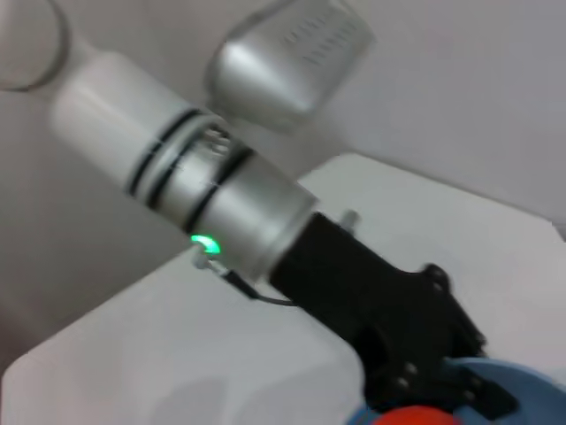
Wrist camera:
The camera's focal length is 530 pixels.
- Would you say the spot at column 523, row 165 or the spot at column 347, row 198 is farther from the camera?
- The spot at column 347, row 198
- From the camera, how far is the spot at column 436, row 44? No need to be exact.
- Approx. 20 inches
- Please give distance of the spot at column 462, row 75 from the spot at column 290, row 316. No need to be exact.
- Approx. 12 inches
- Depth estimate for the spot at column 462, row 75, please. No need to be exact.
- Approx. 20 inches
- What's the z-distance of the spot at column 386, row 26 from the camera? No need to be exact.
- Approx. 21 inches
- How far away from the viewer does the spot at column 290, row 316 sit? No need to be exact.
- Approx. 23 inches
- Find the depth of the spot at column 325, row 363. No need to be exact.
- Approx. 20 inches
